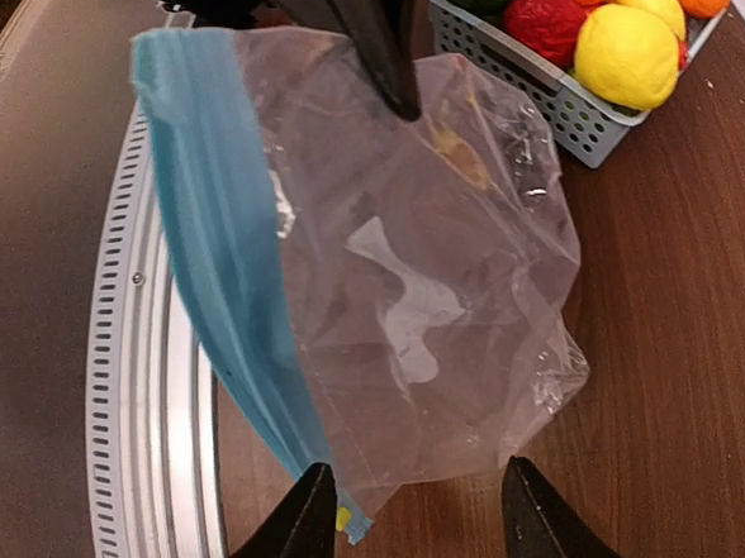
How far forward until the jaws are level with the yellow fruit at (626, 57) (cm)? ~19.4 centimeters
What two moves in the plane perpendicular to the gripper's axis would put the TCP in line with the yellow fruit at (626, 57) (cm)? 13.2 centimeters right, then 10.7 centimeters up
